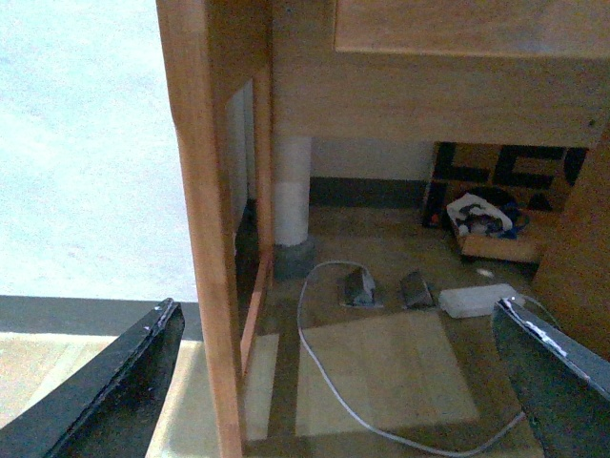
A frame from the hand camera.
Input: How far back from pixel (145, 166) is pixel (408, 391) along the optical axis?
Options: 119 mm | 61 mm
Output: 119 mm
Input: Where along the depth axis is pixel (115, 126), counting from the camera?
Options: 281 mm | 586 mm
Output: 586 mm
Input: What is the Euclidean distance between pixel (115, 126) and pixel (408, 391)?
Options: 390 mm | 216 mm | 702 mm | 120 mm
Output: 702 mm
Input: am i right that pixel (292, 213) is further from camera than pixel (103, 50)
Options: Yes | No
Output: Yes
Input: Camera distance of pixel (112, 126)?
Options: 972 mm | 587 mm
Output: 587 mm
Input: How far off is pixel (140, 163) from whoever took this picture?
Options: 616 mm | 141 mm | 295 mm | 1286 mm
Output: 616 mm
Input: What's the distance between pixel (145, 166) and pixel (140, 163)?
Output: 8 mm
